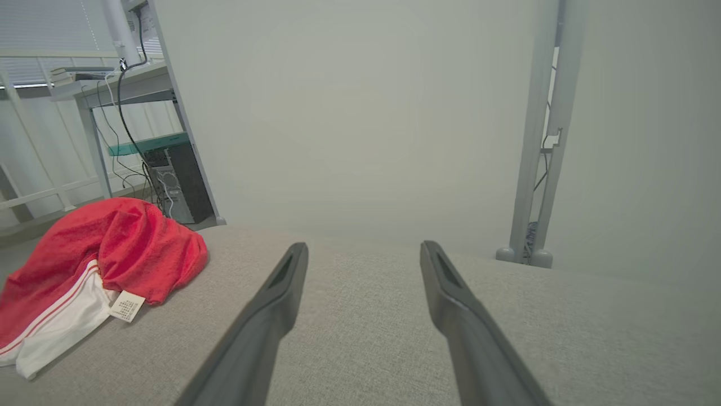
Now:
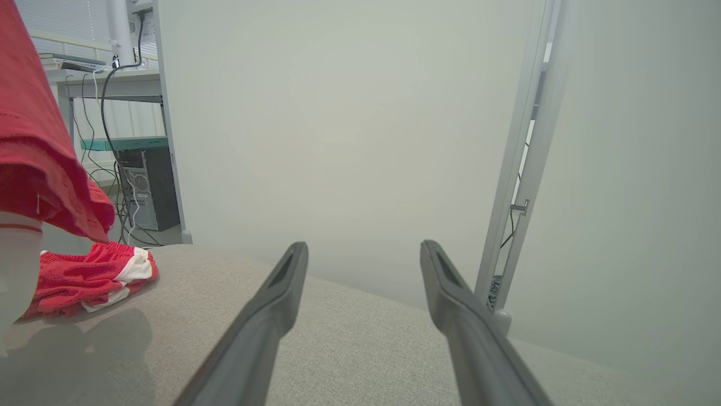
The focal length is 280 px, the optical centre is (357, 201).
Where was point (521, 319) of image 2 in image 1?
[563, 255]
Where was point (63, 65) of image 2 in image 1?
[76, 77]
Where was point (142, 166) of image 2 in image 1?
[167, 163]
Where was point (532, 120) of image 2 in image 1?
[555, 46]
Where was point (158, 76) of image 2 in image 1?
[166, 72]
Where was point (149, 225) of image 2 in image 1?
[185, 219]
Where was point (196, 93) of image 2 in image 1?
[204, 81]
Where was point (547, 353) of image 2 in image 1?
[594, 281]
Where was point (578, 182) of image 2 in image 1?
[613, 105]
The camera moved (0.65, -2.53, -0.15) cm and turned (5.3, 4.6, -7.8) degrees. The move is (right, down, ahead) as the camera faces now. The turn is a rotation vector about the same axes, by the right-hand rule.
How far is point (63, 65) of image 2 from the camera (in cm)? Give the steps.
In image 1: (76, 77)
Lens distortion: too large to triangulate
Estimated depth ≈ 98.0 cm
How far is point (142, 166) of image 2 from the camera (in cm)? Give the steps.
In image 1: (167, 163)
Lens distortion: small
Corrected for the turn = (167, 163) rotated by (-5.3, -4.6, 7.8) degrees = (141, 159)
Parallax in y = 159 − 166 = -7 px, too small to triangulate
Estimated depth ≈ 120.8 cm
